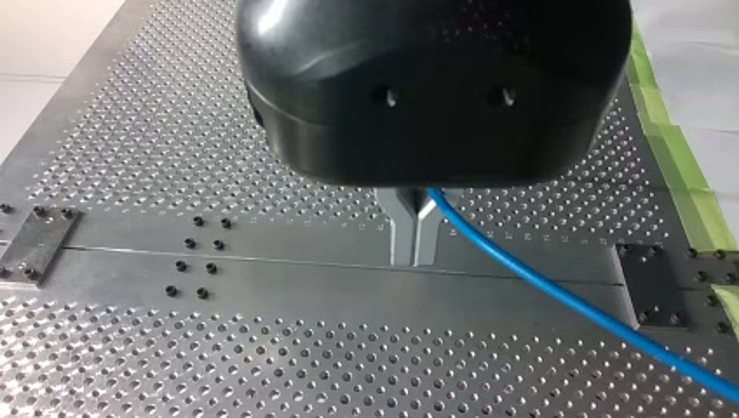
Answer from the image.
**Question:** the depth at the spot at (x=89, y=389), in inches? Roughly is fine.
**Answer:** Approx. 18 in.

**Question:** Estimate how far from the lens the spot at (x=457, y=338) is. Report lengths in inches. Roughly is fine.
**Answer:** Approx. 19 in.

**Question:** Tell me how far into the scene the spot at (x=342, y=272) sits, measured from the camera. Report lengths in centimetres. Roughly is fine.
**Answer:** Approx. 54 cm.

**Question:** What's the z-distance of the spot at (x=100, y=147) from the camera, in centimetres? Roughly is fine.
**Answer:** Approx. 65 cm.

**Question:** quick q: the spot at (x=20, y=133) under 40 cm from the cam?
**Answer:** No.

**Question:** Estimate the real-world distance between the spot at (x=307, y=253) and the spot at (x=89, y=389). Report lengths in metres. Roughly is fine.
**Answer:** Approx. 0.23 m.

